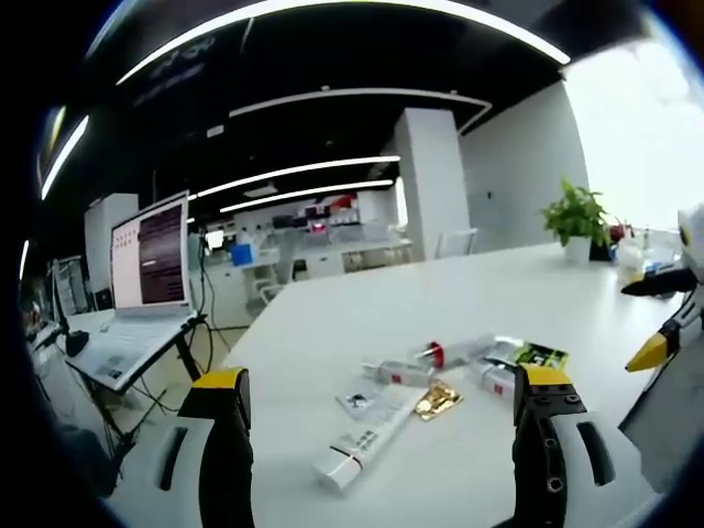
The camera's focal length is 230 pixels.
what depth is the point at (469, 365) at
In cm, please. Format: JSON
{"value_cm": 33.7}
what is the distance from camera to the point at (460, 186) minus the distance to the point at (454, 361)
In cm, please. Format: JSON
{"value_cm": 231.5}
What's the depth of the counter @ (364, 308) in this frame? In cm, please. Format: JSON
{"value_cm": 67.5}
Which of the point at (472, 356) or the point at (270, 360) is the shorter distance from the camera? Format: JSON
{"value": "point at (472, 356)"}
